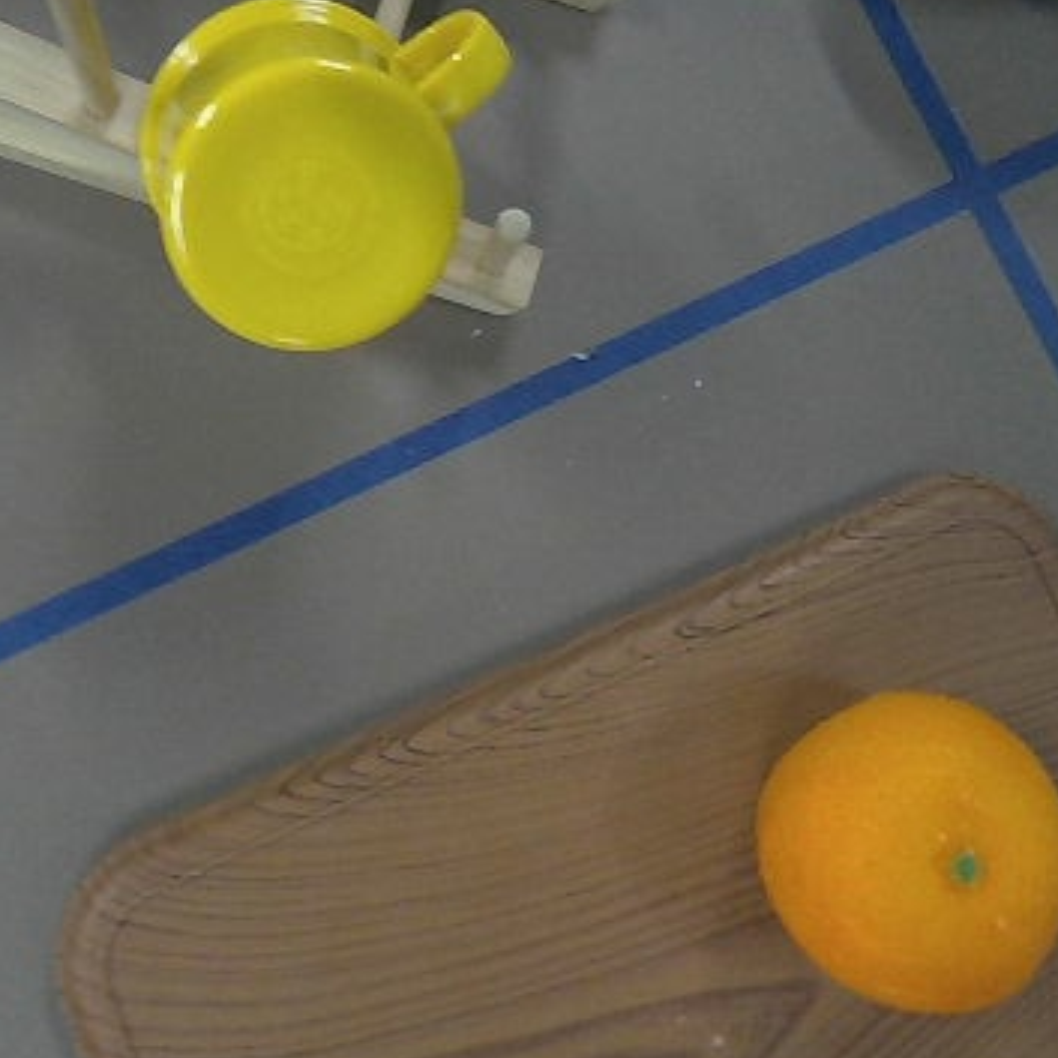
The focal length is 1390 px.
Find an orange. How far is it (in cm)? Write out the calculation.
Location: (915, 828)
Edges: (809, 951), (1036, 756)
Apparent size = √((1036 − 809)² + (951 − 756)²) = 299 px
True size ≈ 7.3 cm
Depth = focal length × true size ÷ apparent size = 1390 × 7.3 ÷ 299 = 33.9 cm
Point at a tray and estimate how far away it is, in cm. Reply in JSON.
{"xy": [502, 894], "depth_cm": 36.7}
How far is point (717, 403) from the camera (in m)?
0.409
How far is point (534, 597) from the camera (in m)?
0.395
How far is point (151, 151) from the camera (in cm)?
33.8
